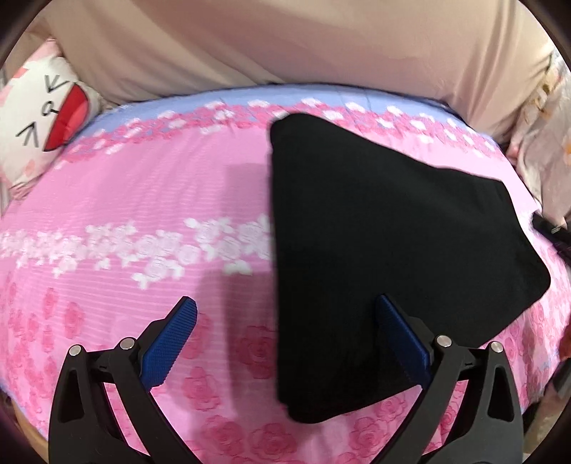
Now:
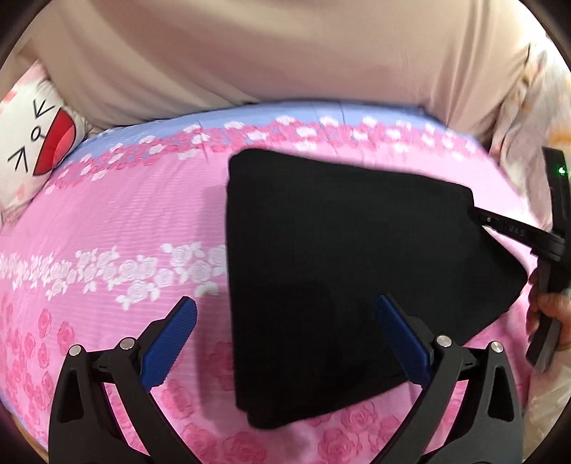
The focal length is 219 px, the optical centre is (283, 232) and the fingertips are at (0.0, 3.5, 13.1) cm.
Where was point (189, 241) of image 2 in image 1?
[215, 216]
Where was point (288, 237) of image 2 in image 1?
[333, 214]
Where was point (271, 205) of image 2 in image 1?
[313, 180]
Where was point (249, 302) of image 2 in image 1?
[294, 281]
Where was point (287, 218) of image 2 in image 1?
[331, 194]
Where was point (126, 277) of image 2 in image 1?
[144, 253]
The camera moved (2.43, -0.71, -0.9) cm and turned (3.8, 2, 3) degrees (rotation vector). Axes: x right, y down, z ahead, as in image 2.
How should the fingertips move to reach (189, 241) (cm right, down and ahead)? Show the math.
Match in image 1: (215, 216)
Lens distortion: too large to triangulate
Estimated depth: about 20.5 cm
Right of the camera: about -9.4 cm
Down from the camera: about 0.9 cm
From the fingertips = (right, down, depth) - fingertips = (-9.4, 0.9, 20.5) - (0.0, 3.5, 13.1) = (-9.4, -2.6, 7.4) cm
Between the fingers? no
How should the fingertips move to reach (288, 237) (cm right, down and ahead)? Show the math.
Match in image 1: (333, 214)
Lens distortion: small
Corrected for the turn = (333, 214) rotated by (-3.8, -2, -3) degrees = (324, 226)
Disparity in x = 324 - 288 = 36 px
Pixels from centre = 324 - 283 = 41 px
Depth = (focal length * move right - pixels from centre * move ahead) / disparity = (219 * 2.43 - 41 * (-0.9)) / 36 = (532.17 - (-36.9)) / 36 = 569.07 / 36 = 15.8 cm
Right of the camera = (x - centre x) * depth / focal length = (288 - 283) * 15.8 / 219 = 0.4 cm
Down from the camera = (y - centre y) * depth / focal length = (237 - 232) * 15.8 / 219 = 0.4 cm
From the fingertips = (right, down, depth) - fingertips = (0.4, 0.4, 15.8) - (0.0, 3.5, 13.1) = (0.4, -3.1, 2.7) cm
Between the fingers? no
